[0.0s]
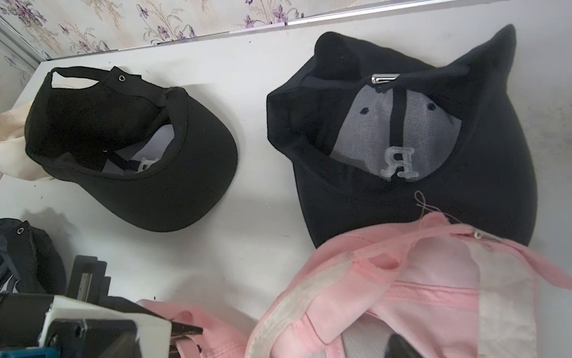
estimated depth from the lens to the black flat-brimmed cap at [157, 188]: 335 millimeters
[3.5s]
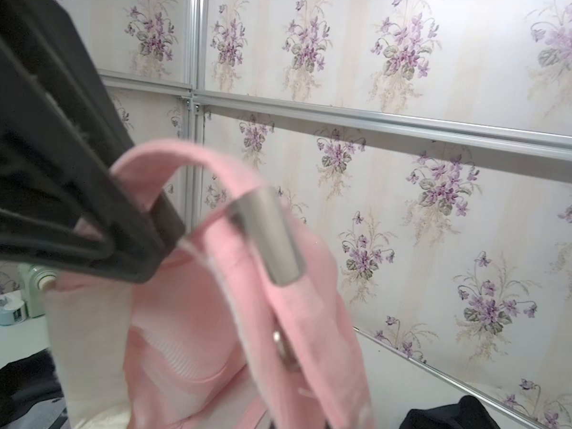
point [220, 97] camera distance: 794 millimeters
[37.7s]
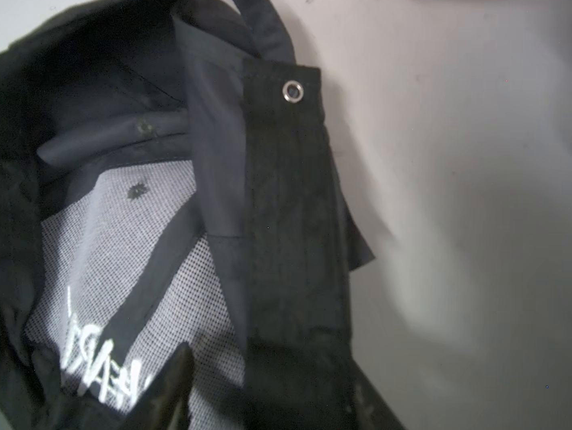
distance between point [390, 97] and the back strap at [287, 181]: 91 millimeters
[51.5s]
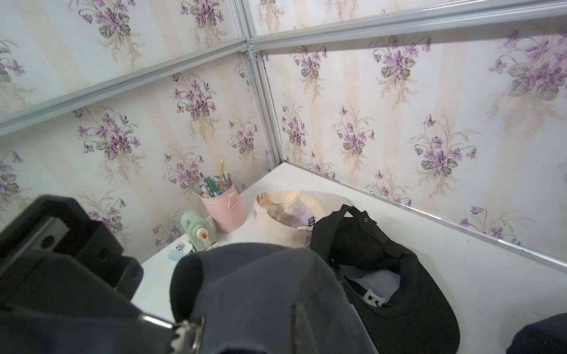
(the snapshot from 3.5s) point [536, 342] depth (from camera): 493 millimeters
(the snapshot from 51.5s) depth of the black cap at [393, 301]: 399 millimeters
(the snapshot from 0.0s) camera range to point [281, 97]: 310 millimeters
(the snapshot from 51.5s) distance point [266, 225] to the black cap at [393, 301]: 267 millimeters
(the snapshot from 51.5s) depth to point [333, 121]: 685 millimeters
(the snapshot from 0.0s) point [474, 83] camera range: 242 millimeters
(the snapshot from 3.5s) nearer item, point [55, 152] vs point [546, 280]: point [55, 152]
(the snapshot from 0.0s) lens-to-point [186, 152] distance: 367 millimeters
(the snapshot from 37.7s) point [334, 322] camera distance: 78 millimeters
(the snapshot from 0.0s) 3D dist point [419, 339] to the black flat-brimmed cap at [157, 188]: 287 millimeters
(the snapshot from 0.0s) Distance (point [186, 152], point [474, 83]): 298 millimeters
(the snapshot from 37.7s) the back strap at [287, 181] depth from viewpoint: 87 millimeters
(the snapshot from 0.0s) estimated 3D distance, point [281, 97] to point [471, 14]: 250 millimeters
